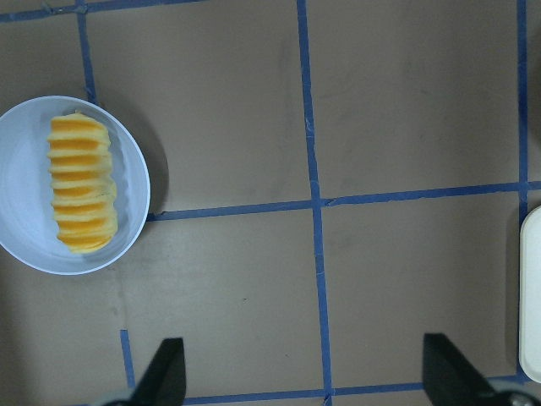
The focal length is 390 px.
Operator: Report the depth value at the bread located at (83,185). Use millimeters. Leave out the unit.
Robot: 415
